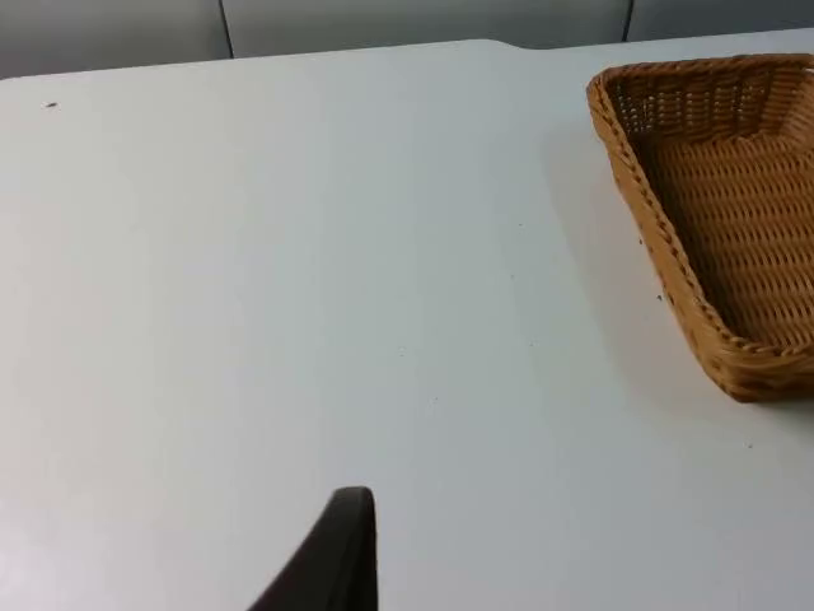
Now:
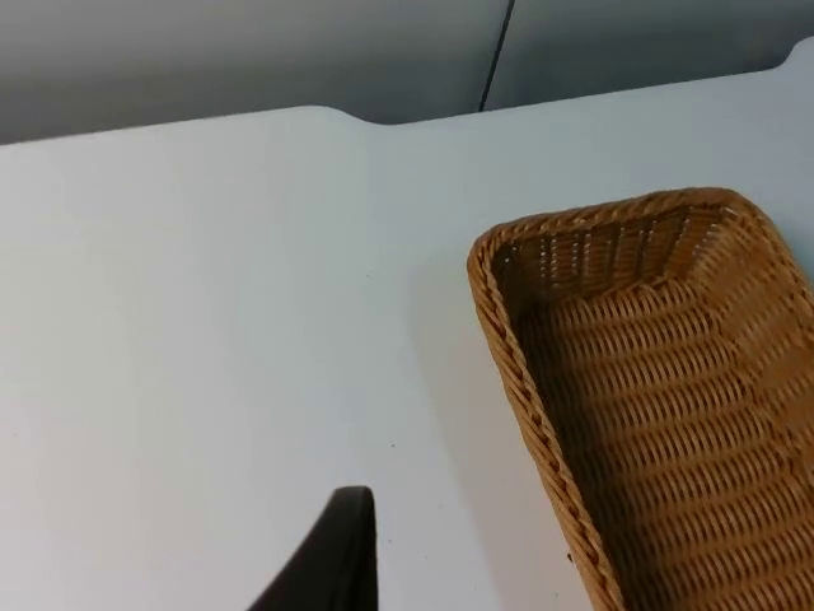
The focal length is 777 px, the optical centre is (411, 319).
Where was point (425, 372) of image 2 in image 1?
[552, 184]
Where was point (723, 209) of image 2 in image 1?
[805, 69]
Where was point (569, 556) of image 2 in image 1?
[659, 297]
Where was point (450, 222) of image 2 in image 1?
[582, 103]
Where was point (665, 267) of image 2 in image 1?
[760, 126]
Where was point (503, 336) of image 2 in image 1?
[616, 137]
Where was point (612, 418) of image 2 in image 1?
[705, 213]
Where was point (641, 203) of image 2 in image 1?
[732, 60]
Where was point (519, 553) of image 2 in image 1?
[618, 288]
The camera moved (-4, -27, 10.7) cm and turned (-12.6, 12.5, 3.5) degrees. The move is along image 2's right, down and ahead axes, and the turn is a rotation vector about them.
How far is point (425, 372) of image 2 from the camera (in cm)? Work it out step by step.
Match in image 1: (552, 184)
Lens distortion: small
Corrected for the turn = (552, 184) rotated by (12.6, -12.5, -3.5) degrees = (370, -3)
Shift in y = -3 - 372 = -375 px
Pixels from centre = -3 - 319 = -322 px
Depth = (focal length * move down - pixels from centre * move ahead) / shift = (777 * (-27) - (-322) * 10.7) / (-375) = (-20979 - (-3445.4)) / (-375) = -17533.6 / (-375) = 46.8 cm
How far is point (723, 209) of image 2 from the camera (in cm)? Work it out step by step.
Match in image 1: (805, 69)
Lens distortion: small
Corrected for the turn = (805, 69) rotated by (12.6, -12.5, -3.5) degrees = (617, -127)
Shift in y = -127 - 209 = -336 px
Pixels from centre = -127 - 319 = -446 px
Depth = (focal length * move down - pixels from centre * move ahead) / shift = (777 * (-27) - (-446) * 10.7) / (-336) = (-20979 - (-4772.2)) / (-336) = -16206.8 / (-336) = 48.2 cm
